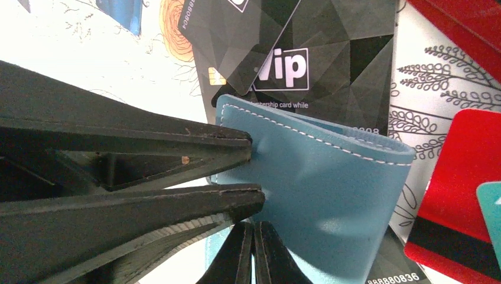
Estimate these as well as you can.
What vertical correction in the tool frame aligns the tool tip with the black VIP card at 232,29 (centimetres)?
Up by 7.0 cm
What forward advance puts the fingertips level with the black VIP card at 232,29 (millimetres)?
About 46 mm
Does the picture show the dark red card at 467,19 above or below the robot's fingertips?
Above
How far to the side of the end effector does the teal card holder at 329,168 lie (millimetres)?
Right by 22 mm
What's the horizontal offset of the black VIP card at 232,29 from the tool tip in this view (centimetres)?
Left by 1.1 cm
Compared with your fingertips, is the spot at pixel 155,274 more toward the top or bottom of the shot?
Bottom
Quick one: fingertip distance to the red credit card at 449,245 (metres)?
About 0.062 m
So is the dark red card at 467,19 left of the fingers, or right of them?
Right
